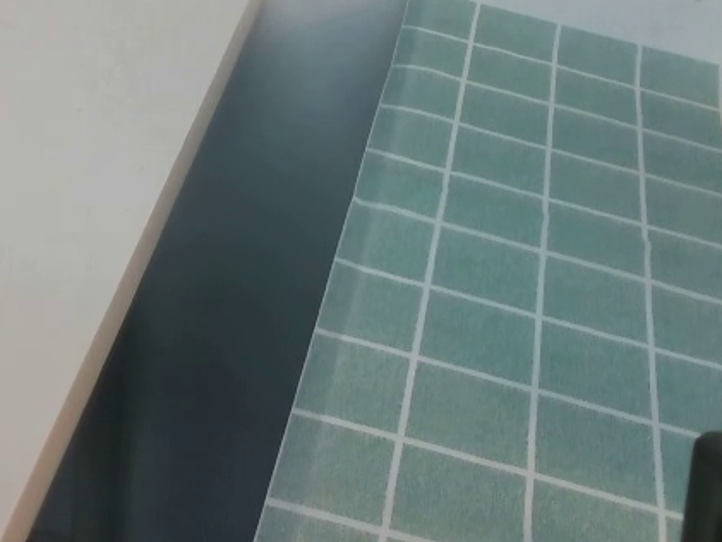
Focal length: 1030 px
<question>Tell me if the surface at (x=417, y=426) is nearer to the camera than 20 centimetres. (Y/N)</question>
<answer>N.</answer>
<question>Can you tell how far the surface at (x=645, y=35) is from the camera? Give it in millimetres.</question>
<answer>632 millimetres.</answer>
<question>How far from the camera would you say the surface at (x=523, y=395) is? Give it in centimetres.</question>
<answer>41.4 centimetres.</answer>
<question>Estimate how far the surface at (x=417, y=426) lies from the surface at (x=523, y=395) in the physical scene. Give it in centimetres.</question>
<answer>5.0 centimetres.</answer>
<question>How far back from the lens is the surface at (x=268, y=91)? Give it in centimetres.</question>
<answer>69.2 centimetres.</answer>
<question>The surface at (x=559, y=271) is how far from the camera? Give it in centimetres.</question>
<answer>47.3 centimetres.</answer>
